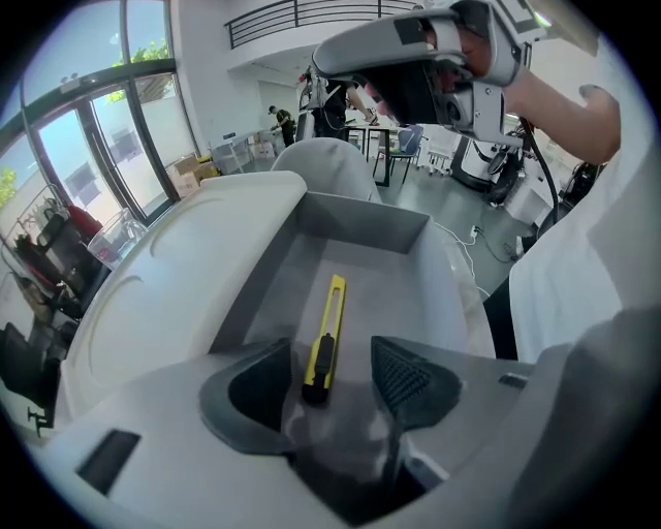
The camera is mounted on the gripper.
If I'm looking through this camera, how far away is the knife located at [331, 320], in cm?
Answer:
11.9 cm.
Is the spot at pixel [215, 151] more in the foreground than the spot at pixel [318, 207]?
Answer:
No.
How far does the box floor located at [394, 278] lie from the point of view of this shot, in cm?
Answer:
14.0 cm.
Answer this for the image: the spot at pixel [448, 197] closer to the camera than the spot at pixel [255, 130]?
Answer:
Yes.
